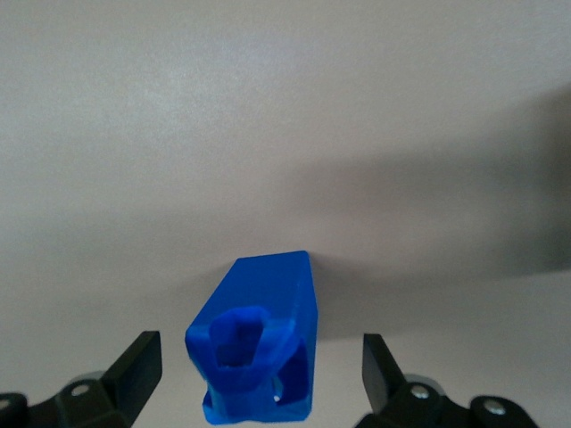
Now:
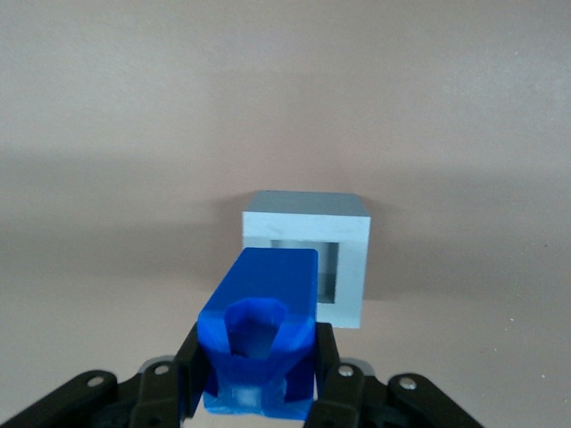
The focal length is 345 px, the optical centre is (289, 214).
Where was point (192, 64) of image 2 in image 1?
out of view
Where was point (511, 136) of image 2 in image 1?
out of view
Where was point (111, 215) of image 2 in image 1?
[349, 170]
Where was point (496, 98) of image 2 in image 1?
out of view
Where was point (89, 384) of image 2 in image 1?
on the gripper
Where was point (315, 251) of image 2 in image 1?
moved
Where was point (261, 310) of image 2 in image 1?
moved
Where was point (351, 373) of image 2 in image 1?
on the gripper
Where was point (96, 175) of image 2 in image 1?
[319, 103]
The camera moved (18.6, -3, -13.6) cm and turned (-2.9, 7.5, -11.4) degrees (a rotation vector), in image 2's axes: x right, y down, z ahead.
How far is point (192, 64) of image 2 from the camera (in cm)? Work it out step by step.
Match in image 1: out of view, so can't triangulate
Estimated depth ≈ 29.3 cm
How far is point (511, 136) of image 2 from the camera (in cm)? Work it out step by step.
Match in image 1: out of view, so can't triangulate
Estimated depth ≈ 30.0 cm
